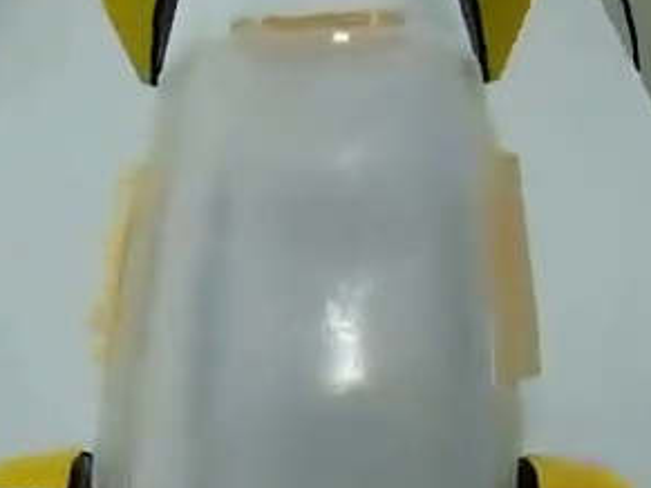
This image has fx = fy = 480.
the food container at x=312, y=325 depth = 17.7 centimeters.
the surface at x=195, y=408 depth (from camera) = 16.8 centimeters.
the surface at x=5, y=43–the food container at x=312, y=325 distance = 32.3 centimeters.
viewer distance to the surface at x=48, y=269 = 20.6 centimeters.
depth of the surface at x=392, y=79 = 22.4 centimeters.
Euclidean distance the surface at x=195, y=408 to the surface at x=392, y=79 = 17.6 centimeters.
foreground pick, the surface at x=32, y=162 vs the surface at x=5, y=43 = The surface at x=32, y=162.
